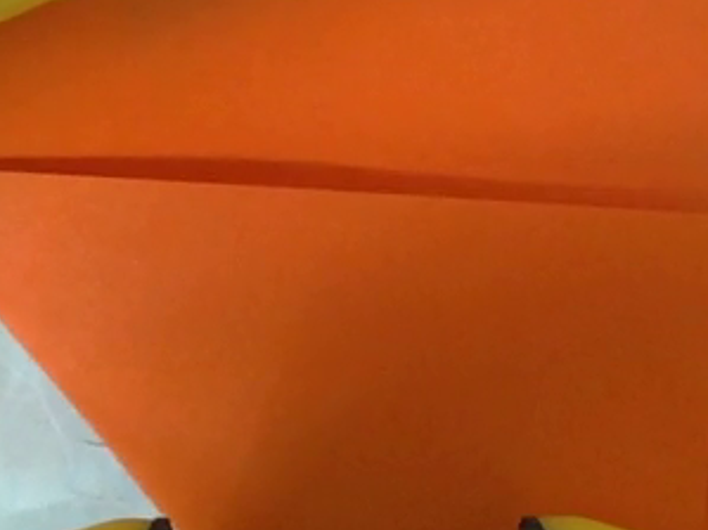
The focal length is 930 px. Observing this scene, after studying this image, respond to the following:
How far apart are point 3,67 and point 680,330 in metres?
0.081

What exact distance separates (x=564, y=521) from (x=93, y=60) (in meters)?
0.071

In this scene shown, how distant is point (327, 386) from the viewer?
10.9cm

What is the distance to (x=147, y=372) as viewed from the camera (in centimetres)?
11.3

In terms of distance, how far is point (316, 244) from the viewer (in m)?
0.106

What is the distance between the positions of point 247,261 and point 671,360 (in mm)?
47

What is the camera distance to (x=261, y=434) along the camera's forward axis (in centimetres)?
11.2

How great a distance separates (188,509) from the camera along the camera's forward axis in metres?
0.117

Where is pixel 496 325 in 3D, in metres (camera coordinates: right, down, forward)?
(0.016, 0.007, 0.103)

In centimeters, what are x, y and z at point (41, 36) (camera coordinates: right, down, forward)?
(-3.6, -2.6, 10.5)

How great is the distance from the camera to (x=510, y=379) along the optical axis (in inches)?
4.06

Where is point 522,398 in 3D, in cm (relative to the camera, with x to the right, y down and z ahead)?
(1.8, 1.5, 10.3)

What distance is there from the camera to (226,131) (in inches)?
4.16

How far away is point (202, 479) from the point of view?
11.5cm

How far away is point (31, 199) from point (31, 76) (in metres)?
0.014

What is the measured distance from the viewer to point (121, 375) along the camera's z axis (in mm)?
114

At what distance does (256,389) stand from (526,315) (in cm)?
3.3
